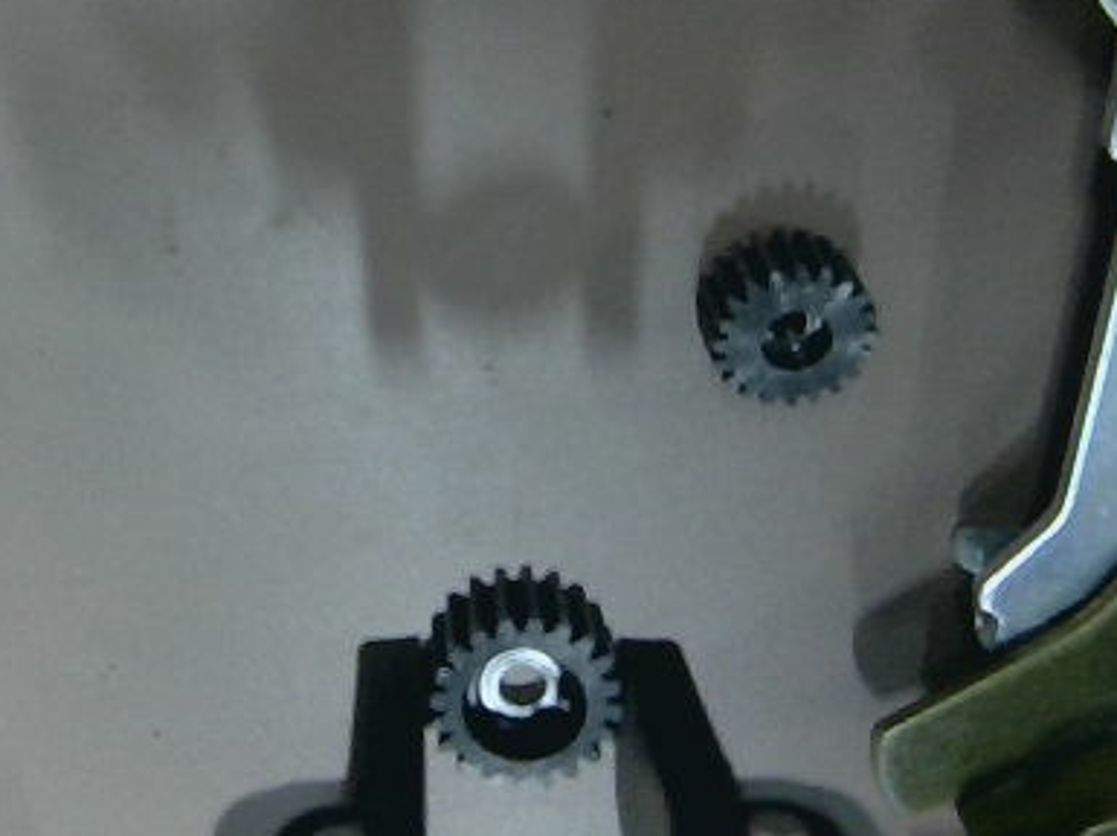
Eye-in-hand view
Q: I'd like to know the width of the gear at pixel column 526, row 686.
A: 20 millimetres
